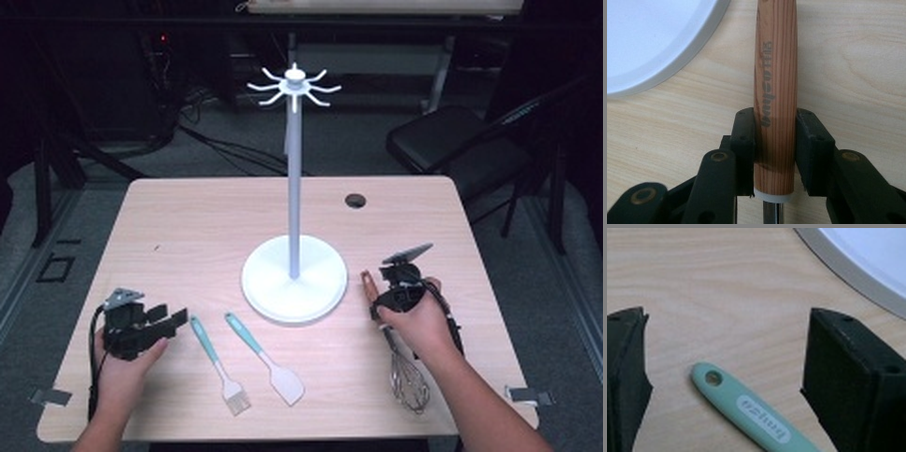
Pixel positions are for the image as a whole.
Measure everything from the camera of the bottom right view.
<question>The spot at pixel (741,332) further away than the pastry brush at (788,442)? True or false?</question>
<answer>true</answer>
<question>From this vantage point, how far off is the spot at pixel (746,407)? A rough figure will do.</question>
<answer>15cm</answer>
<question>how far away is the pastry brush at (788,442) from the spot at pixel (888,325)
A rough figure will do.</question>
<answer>10cm</answer>
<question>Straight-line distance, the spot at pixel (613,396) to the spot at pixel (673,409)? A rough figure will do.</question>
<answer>7cm</answer>
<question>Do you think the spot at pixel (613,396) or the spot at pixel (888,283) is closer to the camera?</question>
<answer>the spot at pixel (613,396)</answer>
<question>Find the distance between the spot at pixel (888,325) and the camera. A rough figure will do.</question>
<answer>22cm</answer>
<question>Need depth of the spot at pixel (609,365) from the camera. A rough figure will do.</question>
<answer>8cm</answer>
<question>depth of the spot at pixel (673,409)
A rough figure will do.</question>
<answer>15cm</answer>
